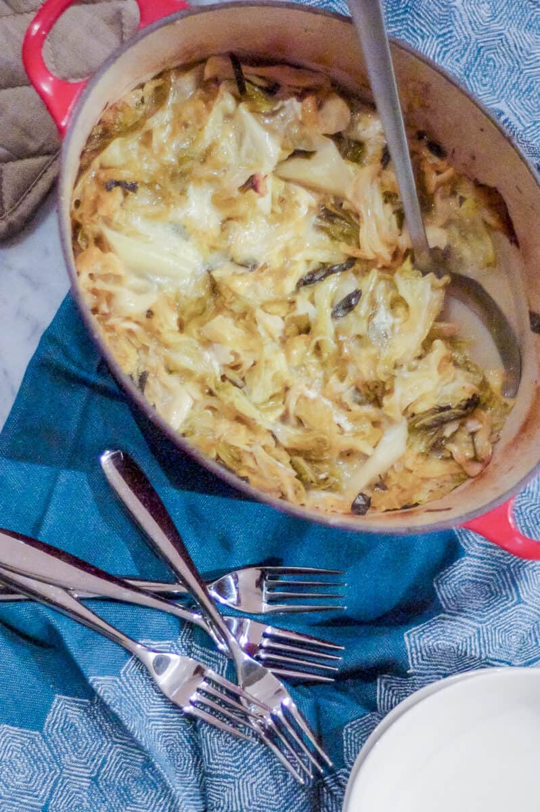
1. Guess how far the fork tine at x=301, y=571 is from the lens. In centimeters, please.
57.2 cm
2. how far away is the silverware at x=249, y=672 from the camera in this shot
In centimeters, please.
56.0 cm
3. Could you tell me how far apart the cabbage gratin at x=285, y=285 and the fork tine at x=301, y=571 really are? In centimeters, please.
14.9 cm
